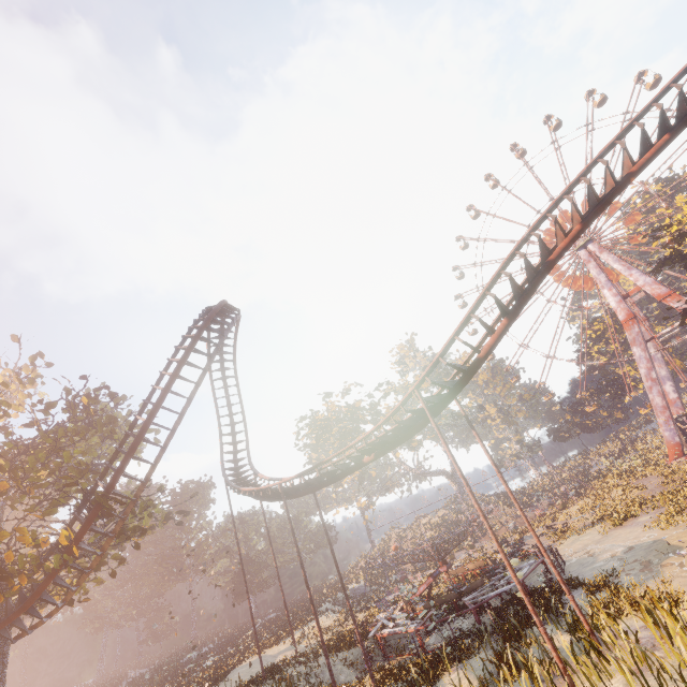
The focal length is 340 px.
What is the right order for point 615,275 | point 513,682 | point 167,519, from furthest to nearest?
point 615,275 > point 167,519 > point 513,682

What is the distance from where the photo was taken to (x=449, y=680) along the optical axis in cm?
1338

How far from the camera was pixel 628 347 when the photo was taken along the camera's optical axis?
57875 millimetres

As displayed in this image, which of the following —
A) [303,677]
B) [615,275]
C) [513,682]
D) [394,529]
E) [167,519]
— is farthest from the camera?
[394,529]

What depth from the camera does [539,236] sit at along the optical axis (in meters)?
12.4

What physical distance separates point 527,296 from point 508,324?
4.14 ft

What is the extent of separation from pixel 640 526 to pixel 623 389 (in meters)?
35.8

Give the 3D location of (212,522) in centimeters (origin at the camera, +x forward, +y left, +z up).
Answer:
(7375, 2823, -3837)

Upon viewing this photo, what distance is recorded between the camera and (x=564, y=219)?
50.1 m

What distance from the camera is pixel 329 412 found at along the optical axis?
50.6 metres

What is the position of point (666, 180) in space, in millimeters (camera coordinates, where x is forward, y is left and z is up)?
(61844, -58075, 29279)

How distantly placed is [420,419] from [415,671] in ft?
35.2

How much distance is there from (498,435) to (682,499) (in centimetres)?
5761

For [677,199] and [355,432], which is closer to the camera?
[355,432]

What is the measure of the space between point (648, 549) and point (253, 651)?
1209 inches

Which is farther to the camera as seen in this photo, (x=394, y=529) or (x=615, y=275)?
(x=394, y=529)

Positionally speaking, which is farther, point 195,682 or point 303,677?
point 195,682

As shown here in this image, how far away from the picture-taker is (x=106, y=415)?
68.6 feet

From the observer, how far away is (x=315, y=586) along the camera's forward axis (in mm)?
62469

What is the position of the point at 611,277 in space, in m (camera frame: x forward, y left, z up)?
(45.59, -35.55, 8.76)

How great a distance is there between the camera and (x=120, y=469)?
16797mm

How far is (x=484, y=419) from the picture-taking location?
5619 cm

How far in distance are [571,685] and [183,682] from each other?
35617mm
